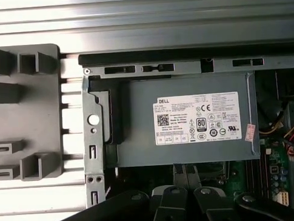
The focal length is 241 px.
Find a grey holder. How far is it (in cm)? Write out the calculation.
Location: (21, 115)
Edges: (13, 45), (17, 178)
Size in pixels = sqrt((17 - 13)^2 + (178 - 45)^2) = 133 px
True size: about 20.3 cm
Distance from the camera = focal length * true size / size in pixels = 241 * 20.3 / 133 = 36.8 cm
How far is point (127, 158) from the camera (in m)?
0.21
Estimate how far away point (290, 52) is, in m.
0.21
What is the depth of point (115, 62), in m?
0.21
